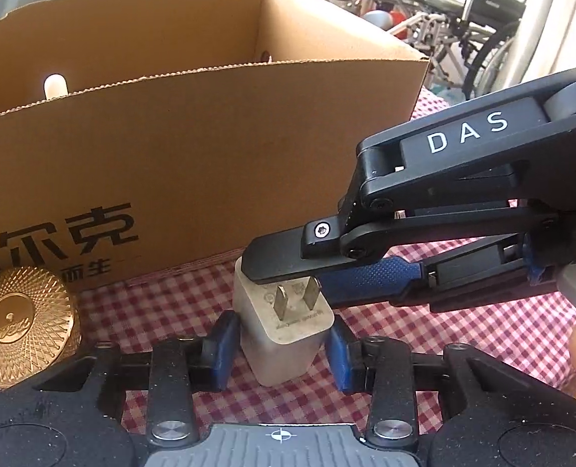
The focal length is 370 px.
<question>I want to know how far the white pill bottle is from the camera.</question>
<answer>Not found</answer>
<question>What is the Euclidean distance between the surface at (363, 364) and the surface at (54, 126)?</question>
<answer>0.125 metres</answer>
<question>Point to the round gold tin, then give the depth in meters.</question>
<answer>(20, 326), 0.113 metres</answer>
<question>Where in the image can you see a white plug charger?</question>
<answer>(282, 334)</answer>
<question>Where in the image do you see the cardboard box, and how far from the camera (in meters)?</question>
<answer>(191, 165), 0.148 metres</answer>
